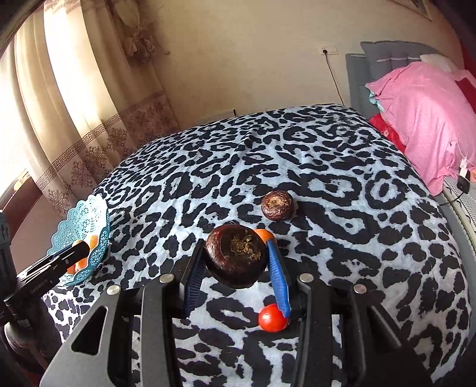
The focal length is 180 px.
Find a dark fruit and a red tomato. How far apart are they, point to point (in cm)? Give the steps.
Dark fruit: pixel (237, 260), depth: about 10.4 cm
Red tomato: pixel (271, 320), depth: about 12.7 cm
Difference in the image plane: about 7.3 cm
Depth difference = 12.7 - 10.4 = 2.3 cm
Total distance = sqrt(difference in the image plane^2 + depth difference^2) = sqrt(7.3^2 + 2.3^2) = 7.7 cm
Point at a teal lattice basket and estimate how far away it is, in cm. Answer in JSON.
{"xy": [89, 215], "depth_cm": 32.2}
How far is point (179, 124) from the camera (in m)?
1.698
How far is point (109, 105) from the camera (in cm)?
83.2
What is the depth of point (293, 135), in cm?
35.5
